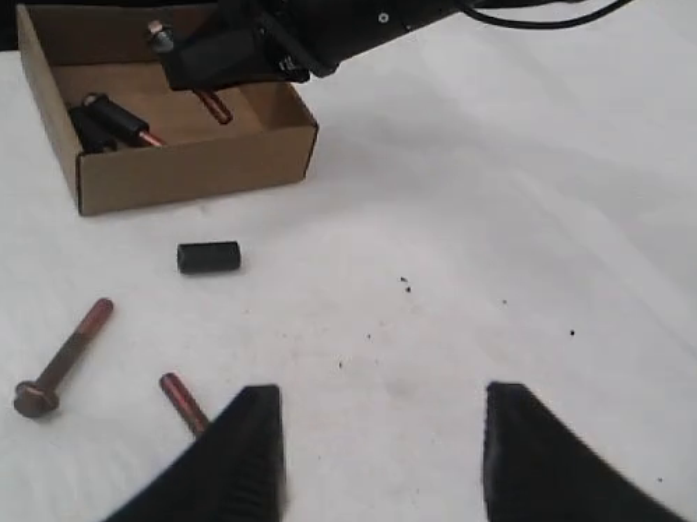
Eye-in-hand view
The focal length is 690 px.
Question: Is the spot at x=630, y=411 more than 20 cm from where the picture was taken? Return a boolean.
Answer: true

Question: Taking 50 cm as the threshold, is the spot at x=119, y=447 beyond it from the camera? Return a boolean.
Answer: false

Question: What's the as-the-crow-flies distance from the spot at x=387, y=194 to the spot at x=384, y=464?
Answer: 21.3 cm

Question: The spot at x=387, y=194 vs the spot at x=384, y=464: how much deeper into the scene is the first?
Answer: 14.7 cm

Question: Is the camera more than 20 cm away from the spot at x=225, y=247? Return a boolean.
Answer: true

